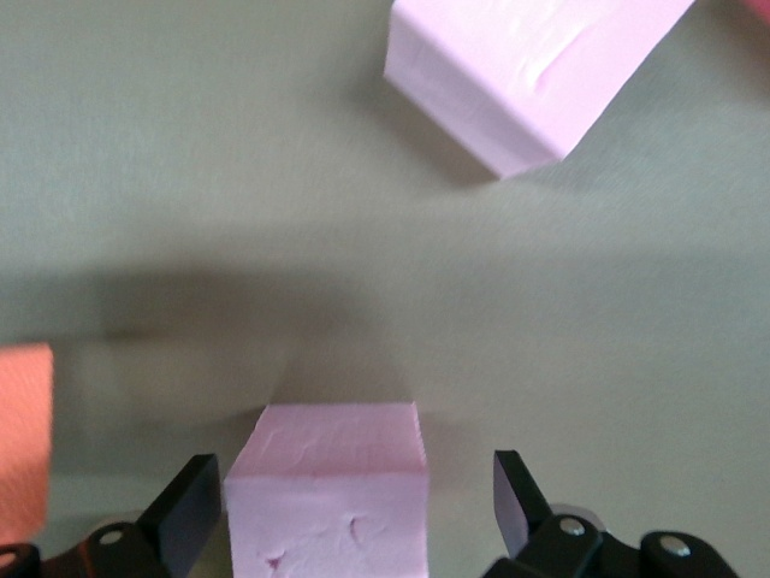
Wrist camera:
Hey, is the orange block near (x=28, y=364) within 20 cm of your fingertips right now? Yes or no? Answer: yes
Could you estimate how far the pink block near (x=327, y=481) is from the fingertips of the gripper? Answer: 1.2 in
